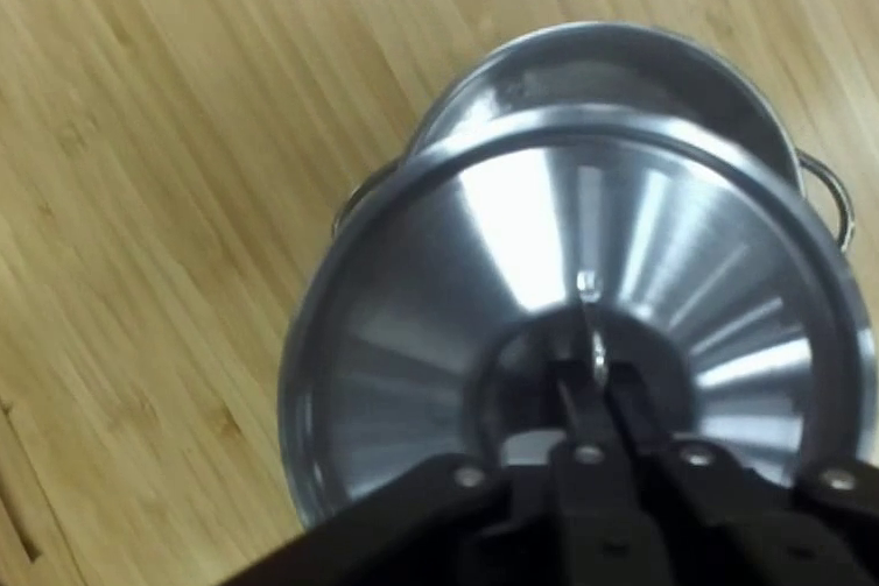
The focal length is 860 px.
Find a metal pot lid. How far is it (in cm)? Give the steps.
Pixel: (582, 211)
Opposite edges: (290, 328), (851, 277)
Span in the image = √((851 − 290)² + (328 − 277)²) = 563 px
Real span ≈ 11.0 cm
Depth = focal length × real span ÷ span in the image = 860 × 11.0 ÷ 563 = 16.8 cm
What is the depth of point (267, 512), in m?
0.33
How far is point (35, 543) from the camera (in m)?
0.31
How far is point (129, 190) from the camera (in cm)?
30.3
